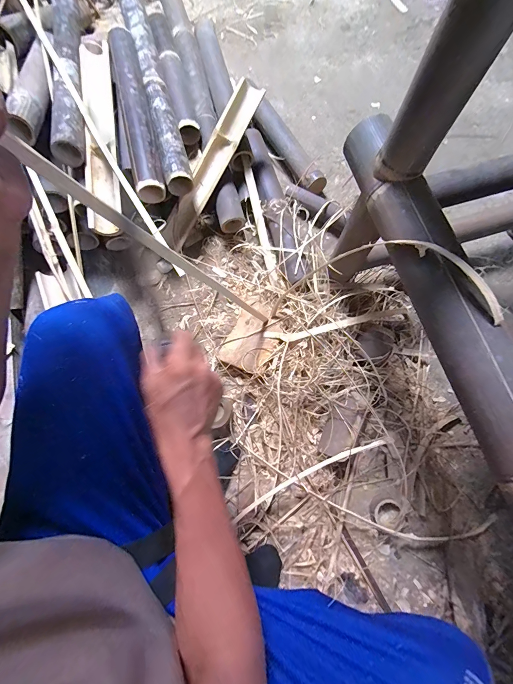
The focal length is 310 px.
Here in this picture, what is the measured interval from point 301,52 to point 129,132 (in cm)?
72.6

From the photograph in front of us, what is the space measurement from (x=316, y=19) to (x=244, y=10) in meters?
0.247

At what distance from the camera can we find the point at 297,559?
62.1 cm

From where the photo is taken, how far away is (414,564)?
24.60 inches

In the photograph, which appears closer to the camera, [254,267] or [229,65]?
[254,267]

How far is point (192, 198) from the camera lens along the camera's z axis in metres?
0.765

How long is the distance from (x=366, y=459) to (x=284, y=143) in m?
0.838

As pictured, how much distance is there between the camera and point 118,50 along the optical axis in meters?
0.708

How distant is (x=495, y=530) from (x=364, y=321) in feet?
1.621

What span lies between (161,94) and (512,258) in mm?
956

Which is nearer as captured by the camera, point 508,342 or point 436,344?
point 508,342

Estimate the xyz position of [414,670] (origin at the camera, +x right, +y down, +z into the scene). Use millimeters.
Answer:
(161, 336, 315)

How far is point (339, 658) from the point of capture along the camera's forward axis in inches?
13.32

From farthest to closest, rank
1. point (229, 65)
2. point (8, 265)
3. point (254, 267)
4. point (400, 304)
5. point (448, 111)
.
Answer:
point (229, 65), point (254, 267), point (400, 304), point (448, 111), point (8, 265)

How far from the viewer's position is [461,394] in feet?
1.267

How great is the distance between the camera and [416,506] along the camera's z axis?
63.9cm

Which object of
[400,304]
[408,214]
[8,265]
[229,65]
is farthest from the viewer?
[229,65]

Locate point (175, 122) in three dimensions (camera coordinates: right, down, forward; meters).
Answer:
(-0.190, -0.517, 0.724)

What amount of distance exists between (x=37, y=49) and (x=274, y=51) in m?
0.702

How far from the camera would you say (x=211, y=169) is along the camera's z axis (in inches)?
29.44

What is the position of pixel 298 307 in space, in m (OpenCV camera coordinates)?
(0.099, -0.082, 0.732)

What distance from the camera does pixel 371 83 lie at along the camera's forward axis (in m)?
0.955

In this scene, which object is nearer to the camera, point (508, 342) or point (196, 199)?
point (508, 342)
